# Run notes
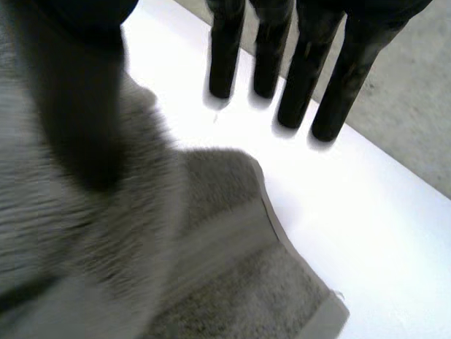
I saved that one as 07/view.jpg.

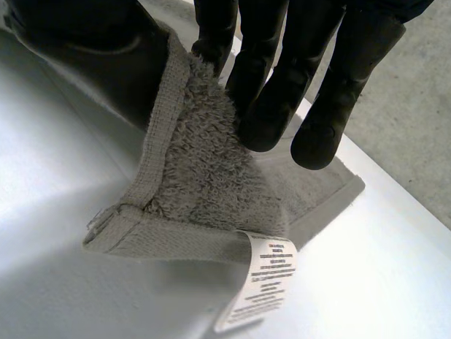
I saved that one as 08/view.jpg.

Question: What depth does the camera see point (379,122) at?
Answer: roughly 572 mm

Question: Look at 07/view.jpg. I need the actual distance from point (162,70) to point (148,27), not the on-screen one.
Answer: roughly 142 mm

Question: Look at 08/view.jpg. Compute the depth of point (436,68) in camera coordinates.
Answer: roughly 507 mm

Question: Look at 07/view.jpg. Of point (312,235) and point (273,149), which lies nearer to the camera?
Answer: point (312,235)

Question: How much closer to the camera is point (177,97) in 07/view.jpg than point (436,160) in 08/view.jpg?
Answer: 131 mm

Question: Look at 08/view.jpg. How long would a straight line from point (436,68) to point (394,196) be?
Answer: roughly 239 mm

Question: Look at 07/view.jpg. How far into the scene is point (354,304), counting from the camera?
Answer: roughly 288 mm

